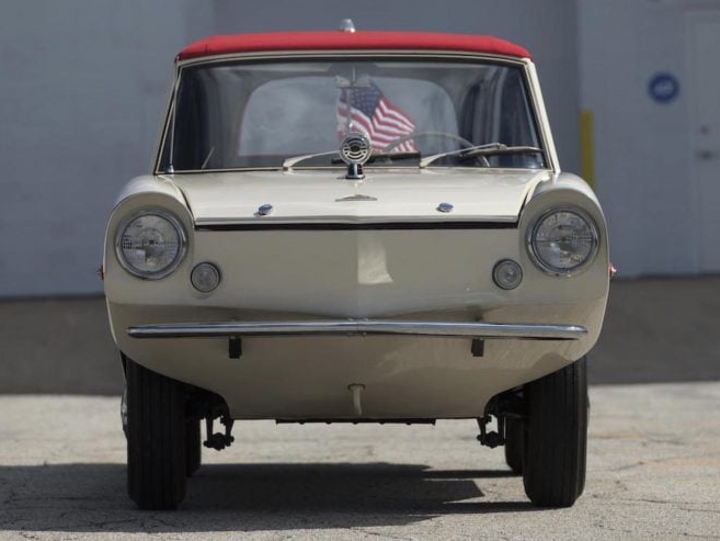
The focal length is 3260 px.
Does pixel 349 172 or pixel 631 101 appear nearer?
pixel 349 172

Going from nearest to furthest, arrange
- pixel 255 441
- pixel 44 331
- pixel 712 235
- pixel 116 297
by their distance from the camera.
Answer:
pixel 116 297 < pixel 255 441 < pixel 44 331 < pixel 712 235

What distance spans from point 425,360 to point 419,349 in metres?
0.10

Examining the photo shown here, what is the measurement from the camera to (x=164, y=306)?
9639mm

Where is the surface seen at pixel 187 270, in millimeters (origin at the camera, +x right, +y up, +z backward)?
(-509, 0, -9639)

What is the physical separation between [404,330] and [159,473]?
4.17 feet

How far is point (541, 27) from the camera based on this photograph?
29.7 m

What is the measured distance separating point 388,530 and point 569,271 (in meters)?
0.94

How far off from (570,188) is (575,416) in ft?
3.06

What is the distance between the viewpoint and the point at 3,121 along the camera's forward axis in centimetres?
2871

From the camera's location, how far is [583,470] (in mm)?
10486

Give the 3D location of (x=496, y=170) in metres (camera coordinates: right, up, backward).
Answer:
(0.48, 0.35, -11.38)

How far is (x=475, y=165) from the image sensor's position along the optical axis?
11634 millimetres

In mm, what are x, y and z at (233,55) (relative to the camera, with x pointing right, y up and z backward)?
(-467, 795, -12069)

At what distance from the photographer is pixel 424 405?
10.3 m

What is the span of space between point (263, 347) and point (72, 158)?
19.2 m

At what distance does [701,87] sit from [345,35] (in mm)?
17513

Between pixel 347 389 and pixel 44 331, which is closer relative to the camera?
pixel 347 389

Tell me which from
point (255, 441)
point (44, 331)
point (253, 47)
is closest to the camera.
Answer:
point (253, 47)

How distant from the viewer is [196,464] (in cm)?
1355

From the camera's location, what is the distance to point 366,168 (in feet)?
37.3

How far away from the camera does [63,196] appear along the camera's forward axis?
28.7 meters
